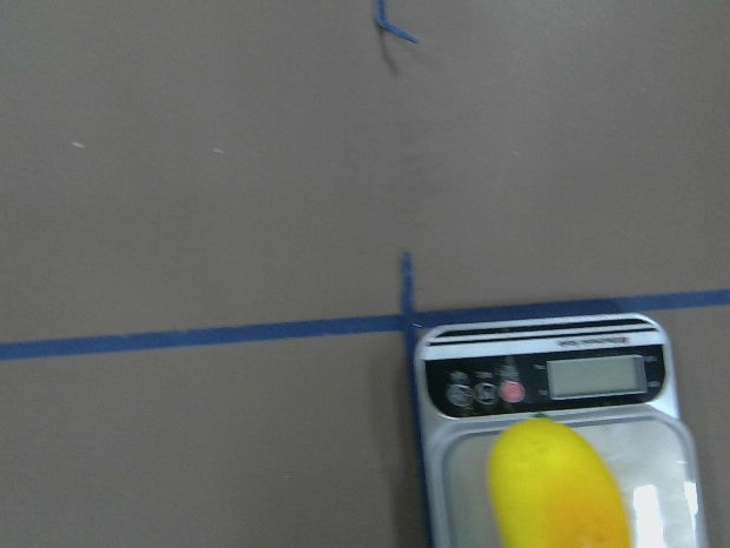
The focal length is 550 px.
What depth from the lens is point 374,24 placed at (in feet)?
1.086

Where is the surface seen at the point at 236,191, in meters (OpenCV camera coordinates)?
(-0.076, -0.049, 0.322)

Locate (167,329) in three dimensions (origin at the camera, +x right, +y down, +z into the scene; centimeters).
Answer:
(-11.4, 3.2, 31.7)

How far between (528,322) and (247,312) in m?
0.162

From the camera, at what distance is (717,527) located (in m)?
0.327

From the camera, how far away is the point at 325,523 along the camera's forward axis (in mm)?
315

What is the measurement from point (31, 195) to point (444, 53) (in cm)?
25.8

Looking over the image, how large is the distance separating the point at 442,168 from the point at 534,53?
0.092 metres

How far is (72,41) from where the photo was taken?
0.321m

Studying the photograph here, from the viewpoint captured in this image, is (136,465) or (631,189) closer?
(136,465)

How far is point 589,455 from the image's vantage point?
0.258m

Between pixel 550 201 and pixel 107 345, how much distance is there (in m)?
0.275

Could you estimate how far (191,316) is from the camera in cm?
31.8

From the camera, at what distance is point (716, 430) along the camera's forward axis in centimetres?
33.0

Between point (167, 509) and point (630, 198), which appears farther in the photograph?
point (630, 198)

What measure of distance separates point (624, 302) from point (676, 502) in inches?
4.47

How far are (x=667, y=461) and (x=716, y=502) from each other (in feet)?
0.235

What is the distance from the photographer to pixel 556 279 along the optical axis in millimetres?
331

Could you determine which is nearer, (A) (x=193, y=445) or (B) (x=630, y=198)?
(A) (x=193, y=445)

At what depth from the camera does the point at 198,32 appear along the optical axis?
325 millimetres

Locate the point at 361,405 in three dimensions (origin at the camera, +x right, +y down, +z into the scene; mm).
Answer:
(-2, 77, 320)
